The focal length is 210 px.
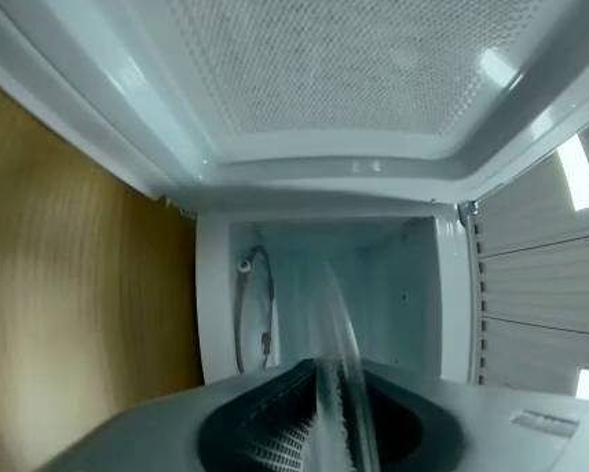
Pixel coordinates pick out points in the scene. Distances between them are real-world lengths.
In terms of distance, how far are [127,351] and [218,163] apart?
13.2 centimetres

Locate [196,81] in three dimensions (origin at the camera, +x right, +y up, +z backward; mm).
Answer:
(-39, 61, -71)

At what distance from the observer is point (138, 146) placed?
9.1 centimetres

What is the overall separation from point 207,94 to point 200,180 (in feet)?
0.196

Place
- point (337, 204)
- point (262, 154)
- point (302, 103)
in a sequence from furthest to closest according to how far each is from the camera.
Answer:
point (337, 204)
point (262, 154)
point (302, 103)

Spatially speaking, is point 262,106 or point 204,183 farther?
point 204,183

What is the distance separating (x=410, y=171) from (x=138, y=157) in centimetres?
16.0

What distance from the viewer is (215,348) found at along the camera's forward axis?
15.5cm

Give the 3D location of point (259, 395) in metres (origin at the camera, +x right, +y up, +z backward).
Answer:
(-0.015, -0.060, -0.066)

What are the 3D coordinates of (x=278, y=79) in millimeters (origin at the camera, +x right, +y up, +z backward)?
(-7, 62, -74)

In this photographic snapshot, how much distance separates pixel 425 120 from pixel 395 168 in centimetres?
3.8

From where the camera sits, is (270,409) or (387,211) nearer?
(270,409)

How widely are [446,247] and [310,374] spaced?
0.154 meters

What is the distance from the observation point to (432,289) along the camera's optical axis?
158mm

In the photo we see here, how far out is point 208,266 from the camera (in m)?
0.169

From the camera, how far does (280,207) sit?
0.556 feet

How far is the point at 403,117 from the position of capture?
0.089m

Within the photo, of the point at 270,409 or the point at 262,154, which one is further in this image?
the point at 262,154

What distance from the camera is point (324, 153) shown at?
0.119 metres

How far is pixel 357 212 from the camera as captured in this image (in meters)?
0.171

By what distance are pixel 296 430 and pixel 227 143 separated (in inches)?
6.00

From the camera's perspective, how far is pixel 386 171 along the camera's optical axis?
123mm

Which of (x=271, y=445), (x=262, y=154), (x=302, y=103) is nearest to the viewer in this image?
(x=271, y=445)
